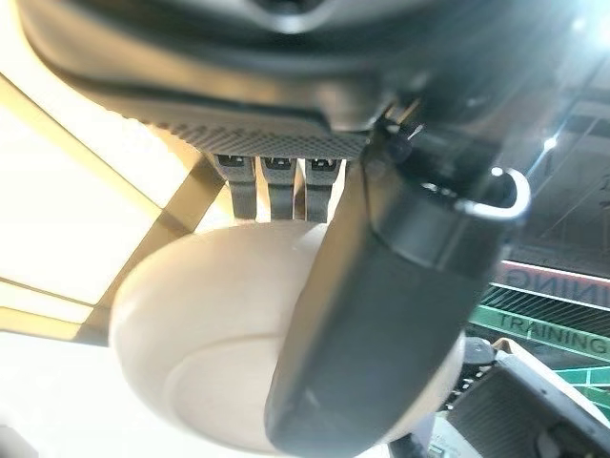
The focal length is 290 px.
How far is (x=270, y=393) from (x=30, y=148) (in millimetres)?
98

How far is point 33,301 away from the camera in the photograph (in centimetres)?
9.8

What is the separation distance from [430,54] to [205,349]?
0.091m

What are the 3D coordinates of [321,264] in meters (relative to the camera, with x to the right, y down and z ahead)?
(0.001, 0.006, 0.069)

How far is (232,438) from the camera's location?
106 millimetres

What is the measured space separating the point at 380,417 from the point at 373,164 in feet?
0.219

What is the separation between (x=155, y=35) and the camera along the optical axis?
0.045 meters

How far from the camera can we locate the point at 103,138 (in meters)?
0.094

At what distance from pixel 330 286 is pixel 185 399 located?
0.234ft

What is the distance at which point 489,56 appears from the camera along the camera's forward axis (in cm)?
4.5

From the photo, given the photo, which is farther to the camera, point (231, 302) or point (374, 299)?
point (231, 302)

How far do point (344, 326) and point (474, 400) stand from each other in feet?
0.468

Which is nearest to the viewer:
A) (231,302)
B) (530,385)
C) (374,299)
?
(374,299)

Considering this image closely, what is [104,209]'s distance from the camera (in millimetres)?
104

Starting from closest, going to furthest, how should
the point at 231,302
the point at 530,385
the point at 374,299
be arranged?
the point at 374,299
the point at 231,302
the point at 530,385

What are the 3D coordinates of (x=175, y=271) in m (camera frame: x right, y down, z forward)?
(-0.044, 0.009, 0.090)

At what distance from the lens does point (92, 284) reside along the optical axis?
0.366ft

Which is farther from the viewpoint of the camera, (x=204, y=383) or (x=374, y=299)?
(x=204, y=383)

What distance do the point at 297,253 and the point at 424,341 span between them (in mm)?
41

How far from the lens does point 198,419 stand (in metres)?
0.101

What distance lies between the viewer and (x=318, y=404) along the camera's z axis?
7.5 centimetres

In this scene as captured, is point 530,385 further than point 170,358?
Yes

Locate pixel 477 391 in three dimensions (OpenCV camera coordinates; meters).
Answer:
(0.087, 0.082, 0.159)
